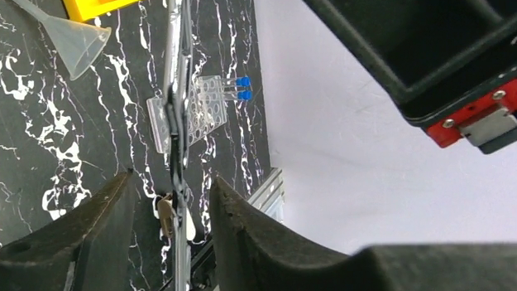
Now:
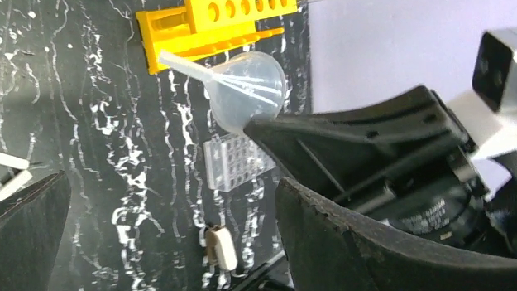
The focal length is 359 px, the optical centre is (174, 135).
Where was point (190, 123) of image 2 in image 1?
[127, 78]
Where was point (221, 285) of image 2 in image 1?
[179, 257]
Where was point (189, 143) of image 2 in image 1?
[128, 102]
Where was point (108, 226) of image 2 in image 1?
[38, 214]
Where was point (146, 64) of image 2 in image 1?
[62, 5]
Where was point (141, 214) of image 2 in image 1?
[79, 193]
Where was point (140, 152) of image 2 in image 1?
[68, 119]
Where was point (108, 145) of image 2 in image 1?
[24, 113]
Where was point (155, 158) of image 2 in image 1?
[88, 124]
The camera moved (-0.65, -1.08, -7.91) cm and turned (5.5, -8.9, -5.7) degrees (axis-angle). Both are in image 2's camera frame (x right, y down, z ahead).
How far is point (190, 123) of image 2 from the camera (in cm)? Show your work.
In image 1: (127, 78)
Lens distortion: small
Without the rotation = (127, 78) rotated by (-5.5, 8.9, 5.7) degrees = (187, 112)
Shift in y = 112 − 123 = -11 px
Pixels from centre = 112 − 135 = -23 px
Depth = (focal length × move down − pixels from centre × move ahead) ÷ shift = (359 × (-1.08) − (-23) × (-7.91)) ÷ (-11) = (-387.72 − 181.93) ÷ (-11) = -569.65 ÷ (-11) = 51.8 cm
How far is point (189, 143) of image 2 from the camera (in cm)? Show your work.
In image 1: (128, 102)
Lens distortion: small
Without the rotation = (128, 102) rotated by (-5.5, 8.9, 5.7) degrees = (186, 135)
Shift in y = 135 − 143 = -8 px, too small to triangulate
Depth by eye ≈ 52.2 cm
